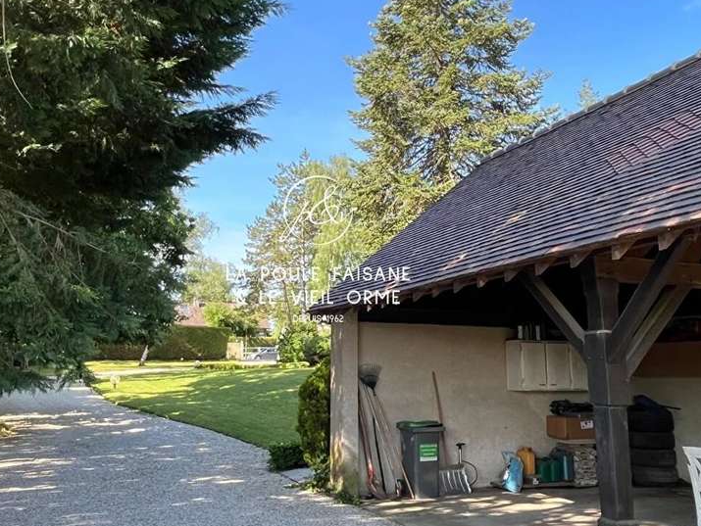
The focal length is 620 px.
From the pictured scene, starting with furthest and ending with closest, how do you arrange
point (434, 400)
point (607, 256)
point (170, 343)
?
1. point (170, 343)
2. point (434, 400)
3. point (607, 256)

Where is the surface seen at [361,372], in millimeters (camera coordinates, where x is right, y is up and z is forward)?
(128, -1388, 7885)

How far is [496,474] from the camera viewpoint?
333 inches

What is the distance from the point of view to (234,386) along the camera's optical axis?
2142cm

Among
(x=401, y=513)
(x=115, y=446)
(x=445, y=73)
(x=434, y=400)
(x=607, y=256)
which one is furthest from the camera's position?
(x=445, y=73)

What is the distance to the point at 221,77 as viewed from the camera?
8015mm

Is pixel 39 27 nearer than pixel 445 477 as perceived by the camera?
Yes

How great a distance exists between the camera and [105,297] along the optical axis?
19.4ft

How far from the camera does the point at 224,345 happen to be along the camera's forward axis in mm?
37674

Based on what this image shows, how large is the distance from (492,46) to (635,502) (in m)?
20.0

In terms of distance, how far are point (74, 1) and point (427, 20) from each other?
66.4 feet

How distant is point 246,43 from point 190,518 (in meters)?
5.76

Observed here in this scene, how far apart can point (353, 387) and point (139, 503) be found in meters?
2.91

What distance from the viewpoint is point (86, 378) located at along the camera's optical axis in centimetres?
610

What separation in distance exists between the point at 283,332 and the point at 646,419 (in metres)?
23.9

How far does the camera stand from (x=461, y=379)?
27.7 ft

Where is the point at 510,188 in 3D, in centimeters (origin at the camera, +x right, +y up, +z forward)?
(220, 104, 861)

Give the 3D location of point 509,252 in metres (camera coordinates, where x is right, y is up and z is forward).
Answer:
(1.39, 0.10, 5.49)

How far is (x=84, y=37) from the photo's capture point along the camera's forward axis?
5081mm

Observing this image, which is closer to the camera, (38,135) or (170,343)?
(38,135)

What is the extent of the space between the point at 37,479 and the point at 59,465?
1088 millimetres

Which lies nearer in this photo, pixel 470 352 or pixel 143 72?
pixel 143 72

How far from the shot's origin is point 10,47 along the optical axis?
4.79 metres
